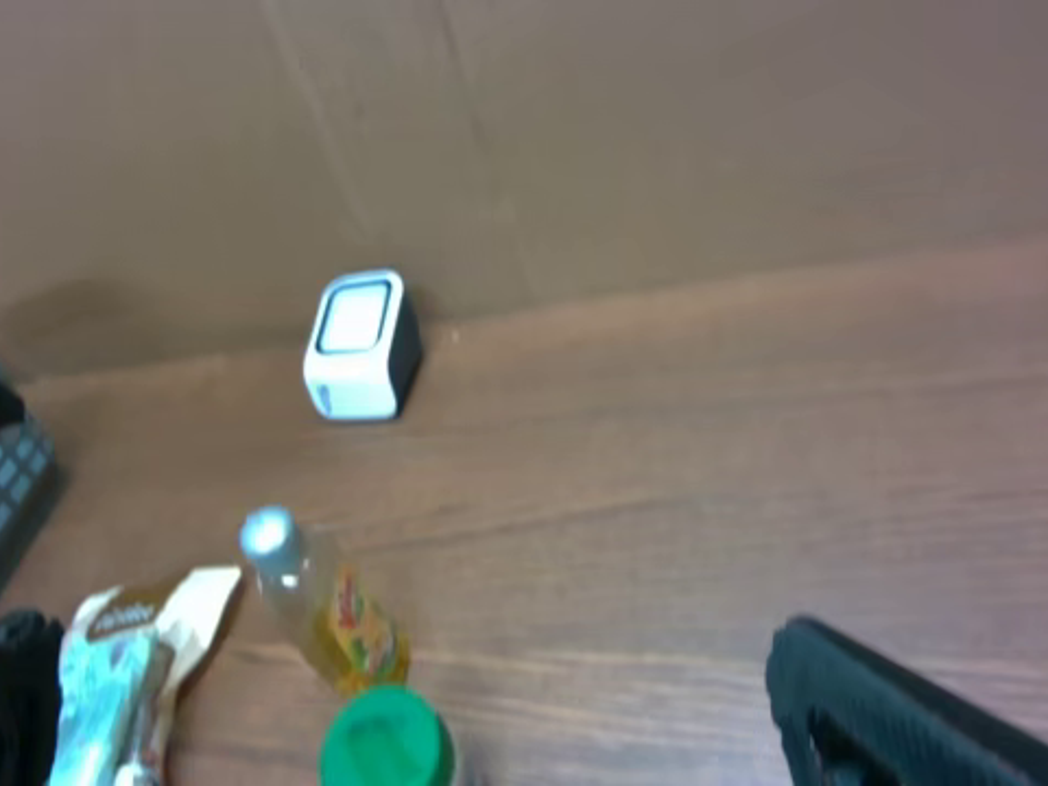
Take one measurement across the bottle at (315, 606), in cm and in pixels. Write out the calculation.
Real size ~ 4.8 cm
Edges: (285, 629), (355, 577)
Apparent size = sqrt((355 - 285)**2 + (629 - 577)**2) = 87 px
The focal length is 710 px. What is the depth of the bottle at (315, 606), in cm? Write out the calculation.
Distance = focal length * real size / apparent size = 710 * 4.8 / 87 = 39.2 cm
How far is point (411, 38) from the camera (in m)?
0.574
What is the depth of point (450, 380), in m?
0.679
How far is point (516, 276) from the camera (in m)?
0.710
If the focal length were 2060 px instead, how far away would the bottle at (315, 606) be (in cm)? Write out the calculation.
Distance = focal length * real size / apparent size = 2060 * 4.8 / 87 = 113.7 cm
